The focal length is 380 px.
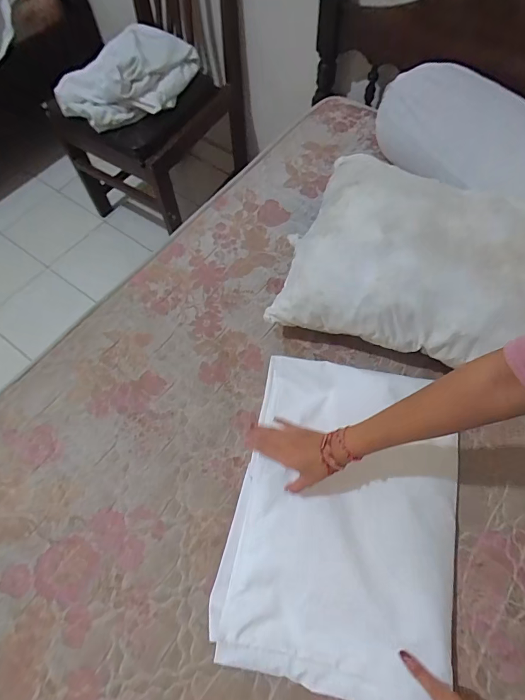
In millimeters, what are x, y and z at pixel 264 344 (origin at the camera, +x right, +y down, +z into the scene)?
(5, -8, 751)

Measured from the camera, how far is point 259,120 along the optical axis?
1.292m

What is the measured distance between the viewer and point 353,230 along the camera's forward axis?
635 millimetres

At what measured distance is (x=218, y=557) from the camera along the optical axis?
57.2 centimetres

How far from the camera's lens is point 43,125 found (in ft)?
5.139

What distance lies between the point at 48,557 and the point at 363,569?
18.93 inches

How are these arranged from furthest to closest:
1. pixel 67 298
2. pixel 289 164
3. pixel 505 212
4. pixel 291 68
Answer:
pixel 67 298 > pixel 291 68 > pixel 289 164 > pixel 505 212

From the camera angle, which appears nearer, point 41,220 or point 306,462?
point 306,462

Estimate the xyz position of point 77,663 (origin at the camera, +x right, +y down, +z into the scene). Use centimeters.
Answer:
(-26.0, 44.2, 51.7)

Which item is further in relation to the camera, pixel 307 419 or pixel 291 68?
pixel 291 68

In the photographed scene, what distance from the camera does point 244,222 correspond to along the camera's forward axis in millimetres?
901

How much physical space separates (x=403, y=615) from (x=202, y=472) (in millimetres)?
365

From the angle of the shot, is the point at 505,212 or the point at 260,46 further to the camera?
the point at 260,46

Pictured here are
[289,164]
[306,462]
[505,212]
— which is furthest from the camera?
[289,164]

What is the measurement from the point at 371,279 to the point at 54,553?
654 millimetres

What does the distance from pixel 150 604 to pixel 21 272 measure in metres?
1.420

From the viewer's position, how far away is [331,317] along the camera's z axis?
0.647 m

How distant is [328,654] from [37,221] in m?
1.830

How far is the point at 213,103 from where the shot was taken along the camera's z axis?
4.261 ft

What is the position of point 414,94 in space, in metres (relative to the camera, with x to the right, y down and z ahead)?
(0.330, -0.548, 0.846)

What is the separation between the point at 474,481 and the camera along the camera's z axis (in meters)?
0.610

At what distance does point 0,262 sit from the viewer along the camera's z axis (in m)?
1.545

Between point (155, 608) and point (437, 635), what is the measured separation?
39.7cm
